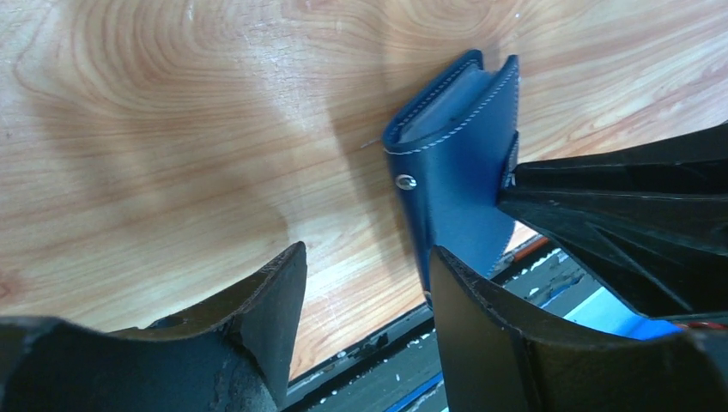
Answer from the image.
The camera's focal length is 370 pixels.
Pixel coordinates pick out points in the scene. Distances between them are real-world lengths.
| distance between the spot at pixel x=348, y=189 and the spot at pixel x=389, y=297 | 8.0 cm. |
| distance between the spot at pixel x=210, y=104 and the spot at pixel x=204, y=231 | 4.5 cm. |
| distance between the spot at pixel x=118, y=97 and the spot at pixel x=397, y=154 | 8.2 cm. |
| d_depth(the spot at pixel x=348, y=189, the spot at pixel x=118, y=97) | 5.8 cm. |
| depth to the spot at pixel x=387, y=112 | 15.0 cm. |
